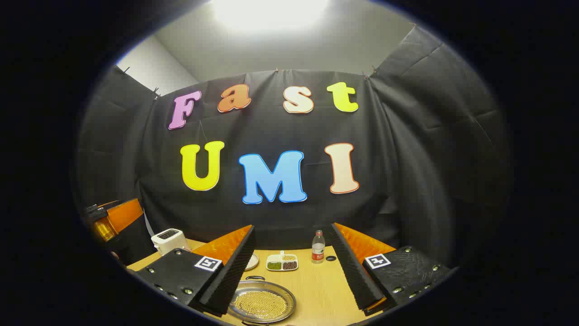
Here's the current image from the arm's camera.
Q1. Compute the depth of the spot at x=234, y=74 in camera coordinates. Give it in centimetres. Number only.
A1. 75.2

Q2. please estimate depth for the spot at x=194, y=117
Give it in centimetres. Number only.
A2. 71.1

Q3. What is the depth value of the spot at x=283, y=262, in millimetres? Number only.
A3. 584

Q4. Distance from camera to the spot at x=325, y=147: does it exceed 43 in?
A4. No.

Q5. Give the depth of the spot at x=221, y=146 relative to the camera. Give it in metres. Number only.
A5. 0.721

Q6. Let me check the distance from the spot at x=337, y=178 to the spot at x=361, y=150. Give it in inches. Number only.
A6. 9.1

